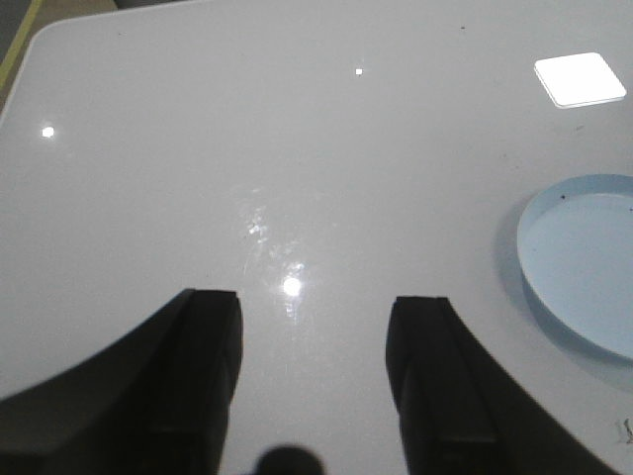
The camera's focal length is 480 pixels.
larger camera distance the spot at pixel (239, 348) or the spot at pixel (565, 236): spot at pixel (565, 236)
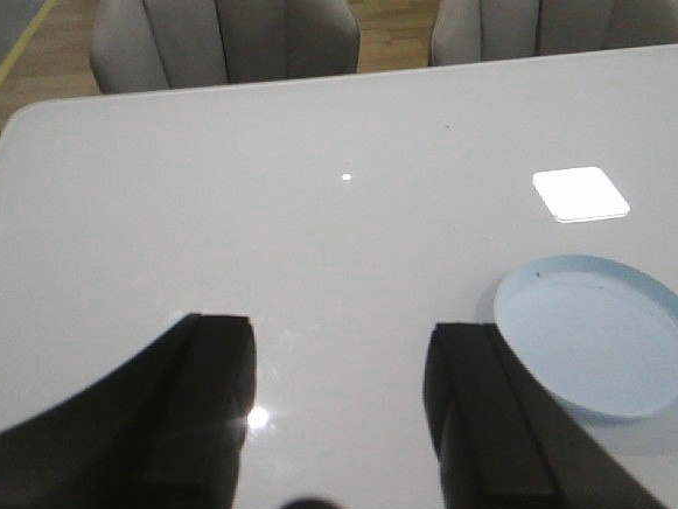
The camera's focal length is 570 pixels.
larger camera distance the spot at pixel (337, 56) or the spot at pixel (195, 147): spot at pixel (337, 56)
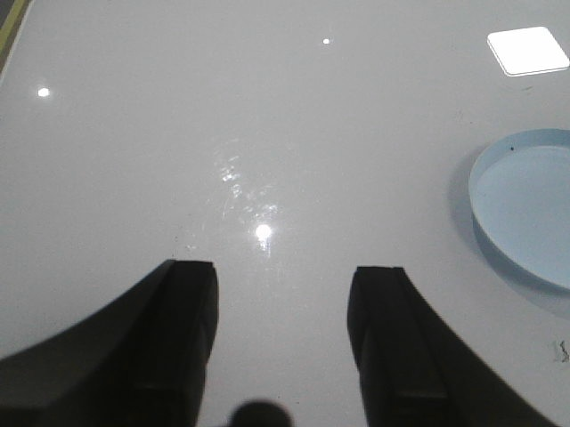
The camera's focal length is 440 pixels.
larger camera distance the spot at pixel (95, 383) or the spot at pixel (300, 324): spot at pixel (300, 324)
